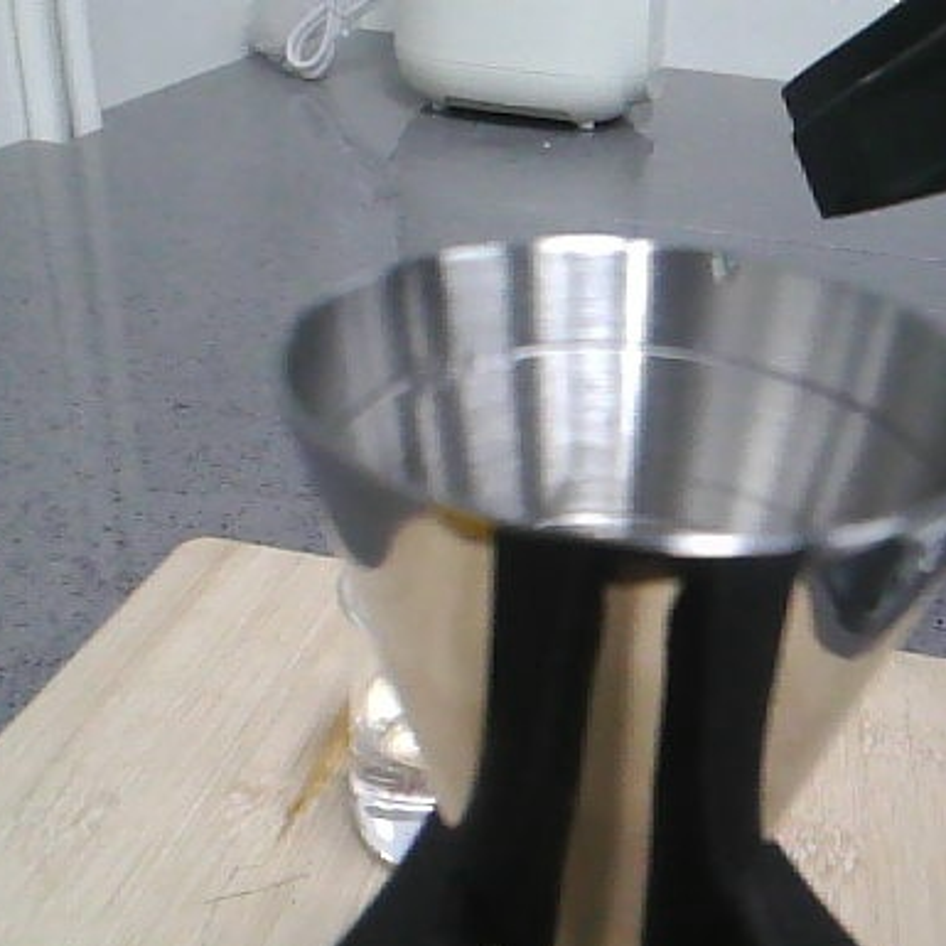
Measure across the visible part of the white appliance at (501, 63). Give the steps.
True size ≈ 20.2 cm
Opposite edges: (401, 63), (657, 63)
Apparent size = 657 - 401 = 256 px
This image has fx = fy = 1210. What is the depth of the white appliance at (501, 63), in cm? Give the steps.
Distance = focal length * true size / apparent size = 1210 * 20.2 / 256 = 95.5 cm
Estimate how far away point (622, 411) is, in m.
0.108
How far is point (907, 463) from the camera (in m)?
0.093
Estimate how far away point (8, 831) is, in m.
0.256
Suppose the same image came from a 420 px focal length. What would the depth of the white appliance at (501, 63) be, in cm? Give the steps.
Distance = focal length * true size / apparent size = 420 * 20.2 / 256 = 33.1 cm
